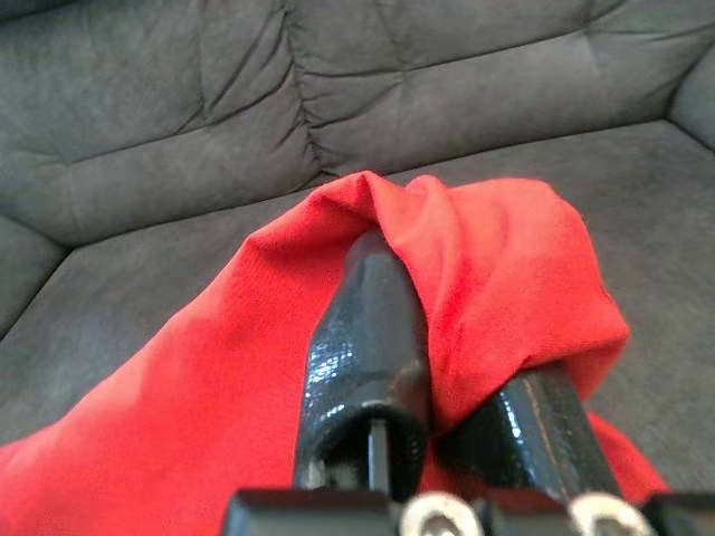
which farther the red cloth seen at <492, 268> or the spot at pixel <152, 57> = spot at pixel <152, 57>
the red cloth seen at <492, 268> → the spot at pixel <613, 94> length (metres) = 0.63
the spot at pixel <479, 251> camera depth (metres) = 0.06
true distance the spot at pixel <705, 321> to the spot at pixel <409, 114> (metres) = 0.40
